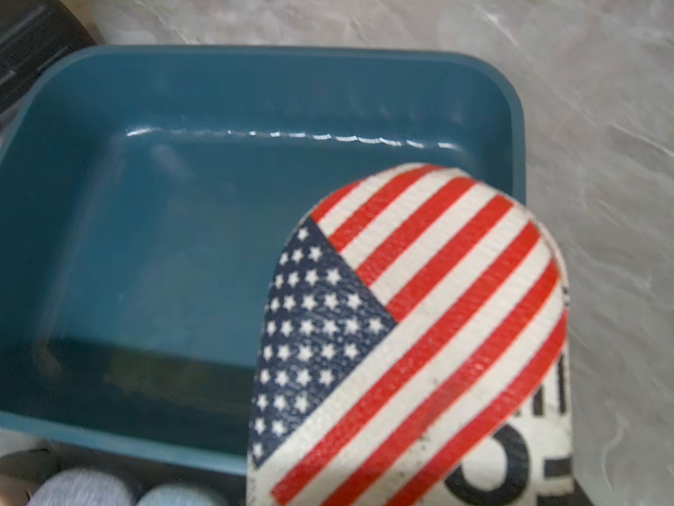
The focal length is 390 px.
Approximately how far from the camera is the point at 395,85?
0.277m

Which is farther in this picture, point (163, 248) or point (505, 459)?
point (163, 248)

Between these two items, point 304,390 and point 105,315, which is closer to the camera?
point 304,390

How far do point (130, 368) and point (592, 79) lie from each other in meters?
0.423

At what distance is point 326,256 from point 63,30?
0.433m

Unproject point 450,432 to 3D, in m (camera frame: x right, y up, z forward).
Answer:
(0.019, -0.028, 0.060)

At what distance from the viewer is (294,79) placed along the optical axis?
0.973 feet

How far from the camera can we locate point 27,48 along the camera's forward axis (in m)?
0.376

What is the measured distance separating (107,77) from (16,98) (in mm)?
124

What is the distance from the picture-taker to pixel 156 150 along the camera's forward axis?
14.22 inches

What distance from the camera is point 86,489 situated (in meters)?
0.216

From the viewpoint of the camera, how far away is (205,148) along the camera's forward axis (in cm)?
35.1

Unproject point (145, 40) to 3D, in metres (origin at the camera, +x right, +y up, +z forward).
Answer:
(-0.189, 0.198, 0.428)

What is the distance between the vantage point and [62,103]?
0.328 meters

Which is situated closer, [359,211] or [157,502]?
[359,211]

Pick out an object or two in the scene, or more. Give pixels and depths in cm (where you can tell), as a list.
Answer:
- dark teal storage box (191,228): 32.8 cm
- newspaper-and-flag print glasses case (409,348)

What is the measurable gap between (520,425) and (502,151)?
22.3cm

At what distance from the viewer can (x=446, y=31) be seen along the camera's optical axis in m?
0.356
